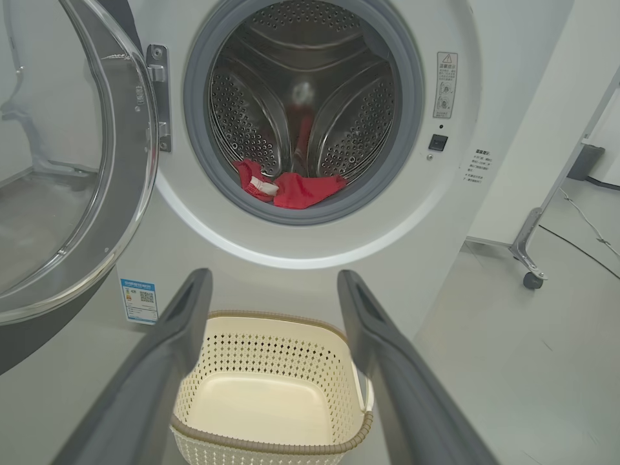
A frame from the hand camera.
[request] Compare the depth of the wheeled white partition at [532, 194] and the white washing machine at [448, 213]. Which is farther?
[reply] the wheeled white partition
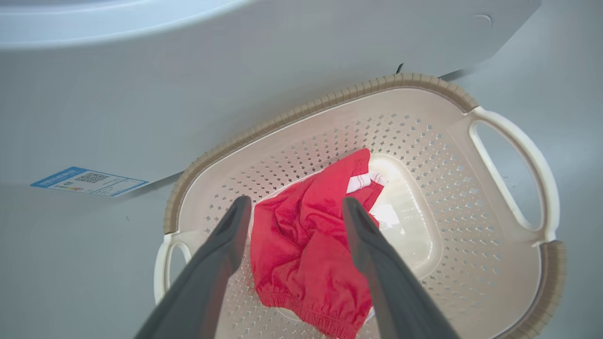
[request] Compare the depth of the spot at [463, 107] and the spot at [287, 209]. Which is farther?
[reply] the spot at [287, 209]
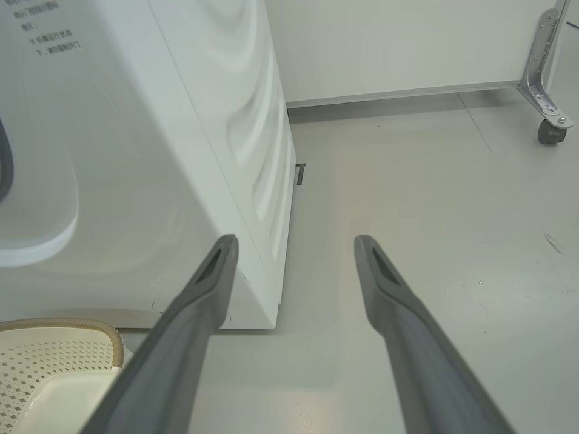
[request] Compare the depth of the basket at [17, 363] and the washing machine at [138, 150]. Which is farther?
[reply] the basket
